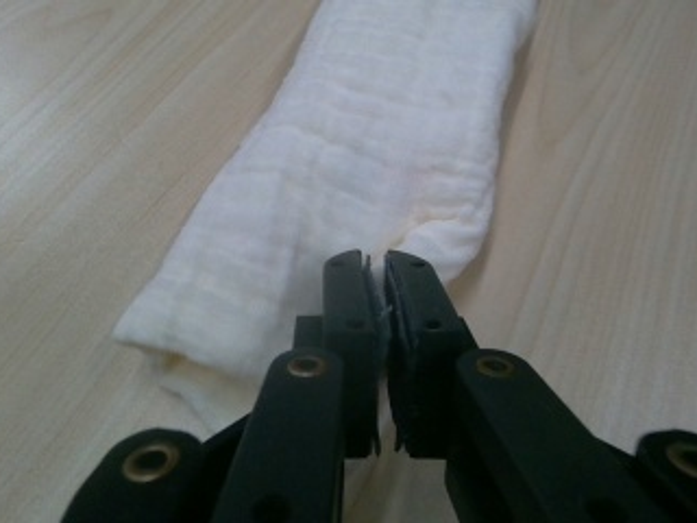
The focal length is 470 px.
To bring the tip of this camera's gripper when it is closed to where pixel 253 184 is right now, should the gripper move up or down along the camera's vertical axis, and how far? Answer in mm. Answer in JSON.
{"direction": "up", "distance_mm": 27}

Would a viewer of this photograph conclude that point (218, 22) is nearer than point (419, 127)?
No

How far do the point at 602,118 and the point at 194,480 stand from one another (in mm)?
166

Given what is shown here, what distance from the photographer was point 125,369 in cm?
11.2

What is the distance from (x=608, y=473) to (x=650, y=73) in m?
0.173

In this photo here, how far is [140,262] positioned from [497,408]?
10.1 centimetres

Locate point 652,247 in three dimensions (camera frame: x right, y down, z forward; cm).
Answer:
(8.6, -0.4, 13.8)

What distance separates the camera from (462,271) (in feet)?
0.398

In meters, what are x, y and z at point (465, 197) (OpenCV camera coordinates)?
(0.031, -0.017, 0.127)

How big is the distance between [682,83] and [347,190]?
13.6 cm

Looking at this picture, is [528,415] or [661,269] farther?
[661,269]

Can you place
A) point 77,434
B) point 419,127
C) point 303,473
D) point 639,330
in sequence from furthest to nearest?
point 419,127 > point 639,330 > point 77,434 > point 303,473

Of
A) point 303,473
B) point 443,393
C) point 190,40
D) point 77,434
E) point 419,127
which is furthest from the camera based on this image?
point 190,40

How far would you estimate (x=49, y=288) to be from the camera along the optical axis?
12.1cm

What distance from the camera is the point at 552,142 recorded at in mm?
155

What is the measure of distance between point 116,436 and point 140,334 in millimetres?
24

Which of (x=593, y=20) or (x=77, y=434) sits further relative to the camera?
(x=593, y=20)

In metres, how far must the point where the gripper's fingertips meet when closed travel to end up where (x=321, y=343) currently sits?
0.035

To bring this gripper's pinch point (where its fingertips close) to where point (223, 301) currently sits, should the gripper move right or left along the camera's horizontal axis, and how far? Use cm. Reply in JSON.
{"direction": "left", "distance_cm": 3.1}

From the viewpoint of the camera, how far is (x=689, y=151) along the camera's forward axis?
6.16 inches

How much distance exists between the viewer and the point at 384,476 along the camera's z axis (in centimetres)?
10.4

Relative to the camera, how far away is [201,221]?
4.73 inches

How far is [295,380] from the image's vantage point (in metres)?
0.068

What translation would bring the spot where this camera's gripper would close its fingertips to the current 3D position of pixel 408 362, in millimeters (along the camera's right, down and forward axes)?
(5, 9, -37)

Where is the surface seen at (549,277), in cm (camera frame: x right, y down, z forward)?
(5.5, 0.4, 13.1)

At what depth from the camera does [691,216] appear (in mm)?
144

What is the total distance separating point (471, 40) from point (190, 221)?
120mm
